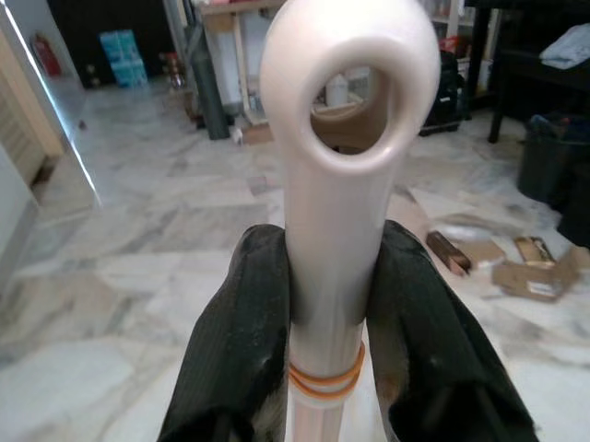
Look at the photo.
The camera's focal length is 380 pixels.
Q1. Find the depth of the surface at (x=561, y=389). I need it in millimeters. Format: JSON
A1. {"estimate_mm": 843}

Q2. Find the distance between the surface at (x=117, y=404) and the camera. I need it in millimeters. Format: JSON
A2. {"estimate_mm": 896}

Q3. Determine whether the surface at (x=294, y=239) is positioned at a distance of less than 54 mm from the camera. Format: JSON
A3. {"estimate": false}

